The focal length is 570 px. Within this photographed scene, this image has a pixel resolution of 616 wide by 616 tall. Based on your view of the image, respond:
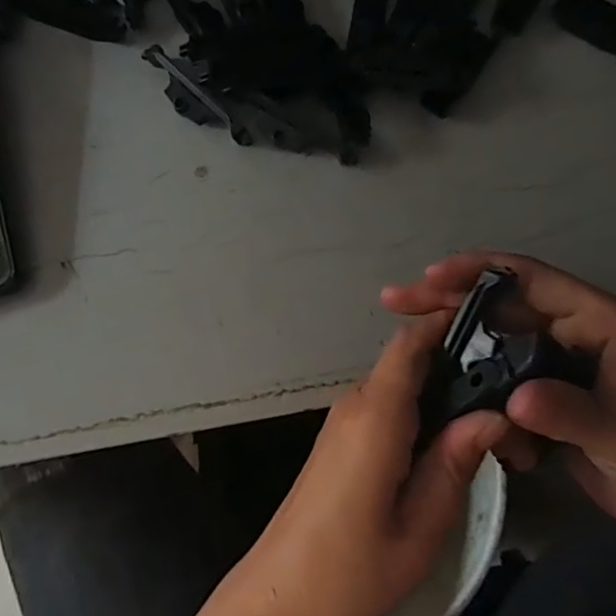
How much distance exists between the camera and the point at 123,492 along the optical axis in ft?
1.310

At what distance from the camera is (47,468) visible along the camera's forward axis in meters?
0.401

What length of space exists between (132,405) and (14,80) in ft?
0.647

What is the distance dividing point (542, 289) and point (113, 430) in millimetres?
210

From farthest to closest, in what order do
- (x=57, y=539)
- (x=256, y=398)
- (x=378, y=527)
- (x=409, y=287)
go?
(x=57, y=539) → (x=256, y=398) → (x=409, y=287) → (x=378, y=527)

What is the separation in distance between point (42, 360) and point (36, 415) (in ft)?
0.088

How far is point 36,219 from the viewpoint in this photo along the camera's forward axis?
11.78 inches

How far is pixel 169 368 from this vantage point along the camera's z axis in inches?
11.80

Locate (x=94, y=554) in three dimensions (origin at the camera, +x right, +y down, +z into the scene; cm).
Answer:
(-13.8, 15.4, 39.3)

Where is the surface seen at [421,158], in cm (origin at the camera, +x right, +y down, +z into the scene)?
(6.2, -8.4, 30.8)

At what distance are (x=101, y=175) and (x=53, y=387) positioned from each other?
115 millimetres

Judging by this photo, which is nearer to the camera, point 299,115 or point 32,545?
point 299,115

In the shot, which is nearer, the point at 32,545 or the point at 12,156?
the point at 12,156

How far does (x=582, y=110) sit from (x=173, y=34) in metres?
0.247

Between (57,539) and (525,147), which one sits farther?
(57,539)

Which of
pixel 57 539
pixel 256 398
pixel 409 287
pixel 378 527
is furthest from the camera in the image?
pixel 57 539

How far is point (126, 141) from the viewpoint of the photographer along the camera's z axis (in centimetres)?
31.3

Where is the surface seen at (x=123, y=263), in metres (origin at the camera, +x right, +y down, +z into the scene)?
(-0.100, -0.025, 0.305)

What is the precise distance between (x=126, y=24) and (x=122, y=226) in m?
0.121

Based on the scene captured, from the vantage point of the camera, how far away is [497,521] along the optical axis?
1.611 feet

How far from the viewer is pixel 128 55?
319mm

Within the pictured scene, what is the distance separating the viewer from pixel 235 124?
0.304 metres

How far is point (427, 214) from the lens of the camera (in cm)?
30.9
